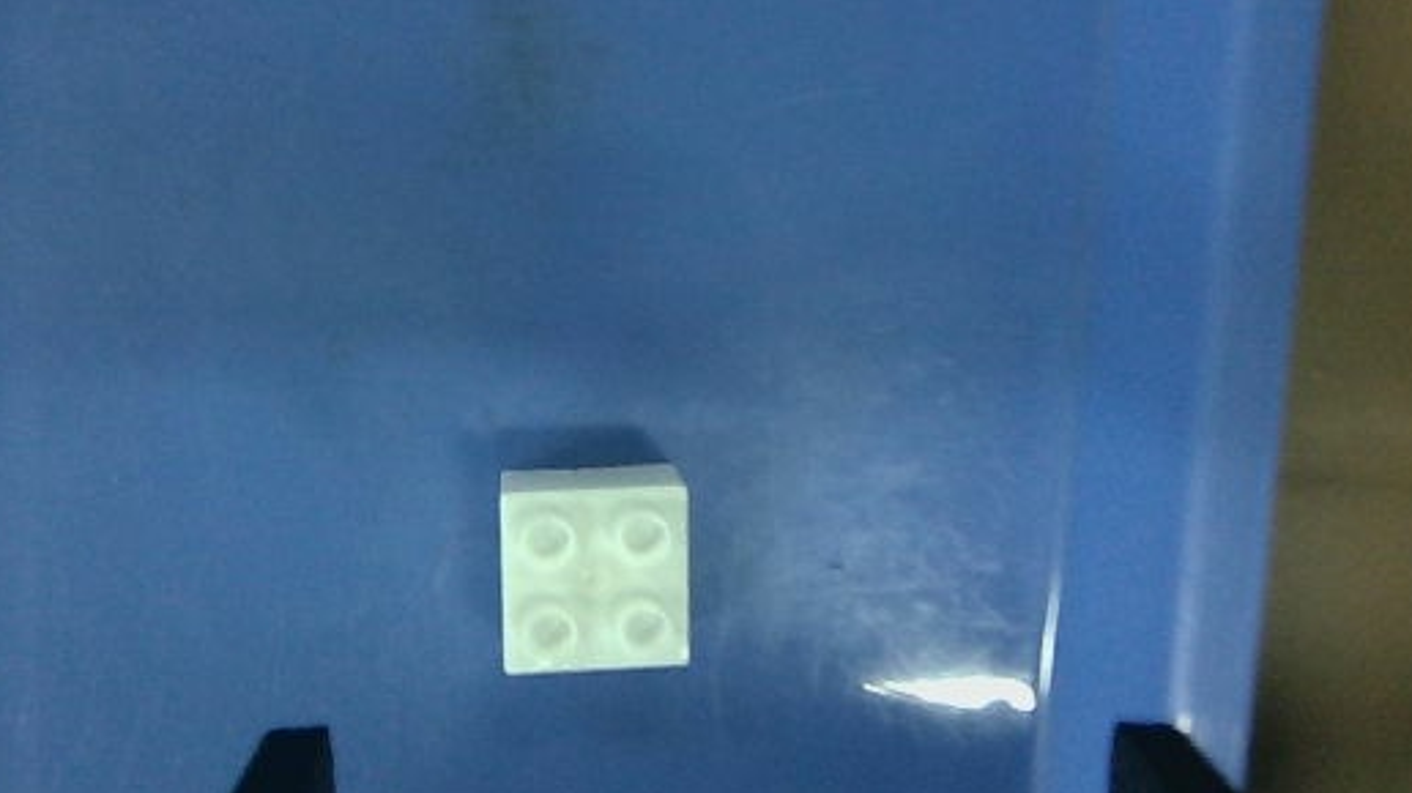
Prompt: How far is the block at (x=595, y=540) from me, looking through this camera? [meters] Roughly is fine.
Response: 0.22

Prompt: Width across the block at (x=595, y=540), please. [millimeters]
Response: 32

